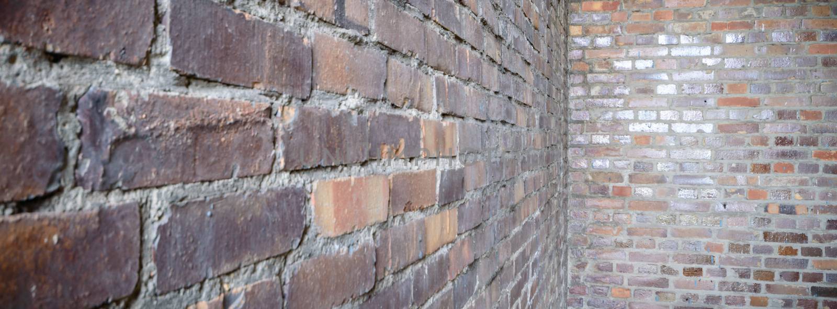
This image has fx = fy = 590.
What's the straight distance from the orange brick @ 350,203 over to the dark purple brick @ 172,136?
Options: 53 cm | 30 cm
Answer: 30 cm
what is distance of the dark purple brick @ 172,136 to the camera
Options: 37 cm | 53 cm | 26 cm | 76 cm
Answer: 53 cm
